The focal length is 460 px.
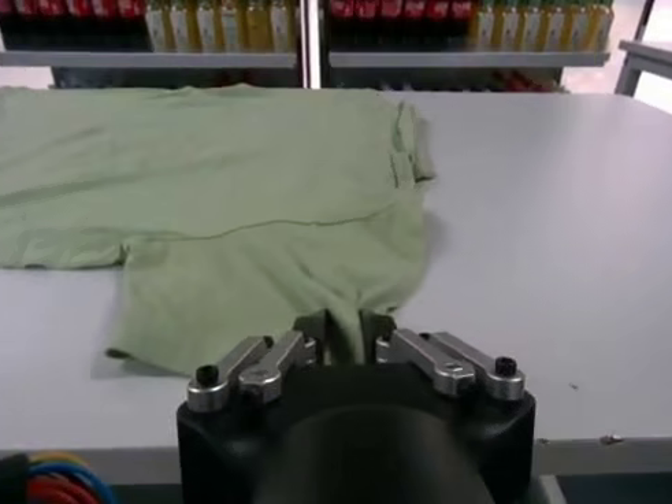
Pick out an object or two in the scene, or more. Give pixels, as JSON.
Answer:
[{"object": "cloth", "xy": [342, 329]}]

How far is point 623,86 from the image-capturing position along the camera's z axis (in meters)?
1.271

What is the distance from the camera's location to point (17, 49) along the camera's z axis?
144.2cm

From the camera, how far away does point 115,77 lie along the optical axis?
1.483 m

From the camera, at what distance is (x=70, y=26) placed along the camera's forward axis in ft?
4.821

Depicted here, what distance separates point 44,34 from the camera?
1.481 metres
